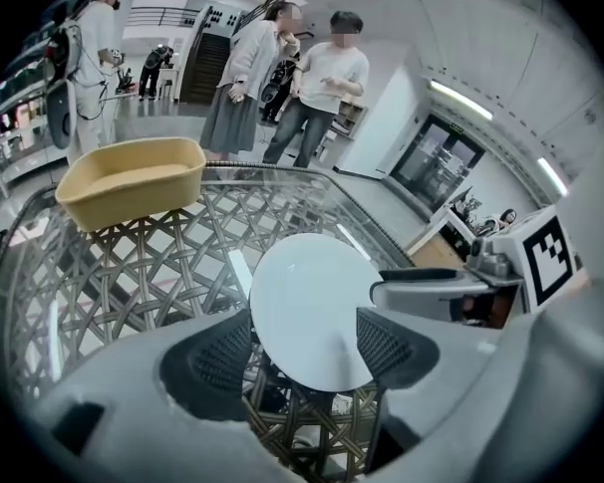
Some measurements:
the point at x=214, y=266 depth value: 5 inches
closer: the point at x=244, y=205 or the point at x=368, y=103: the point at x=244, y=205
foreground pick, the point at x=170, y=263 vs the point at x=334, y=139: the point at x=170, y=263
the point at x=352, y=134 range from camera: 89 inches
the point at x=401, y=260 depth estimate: 10 inches
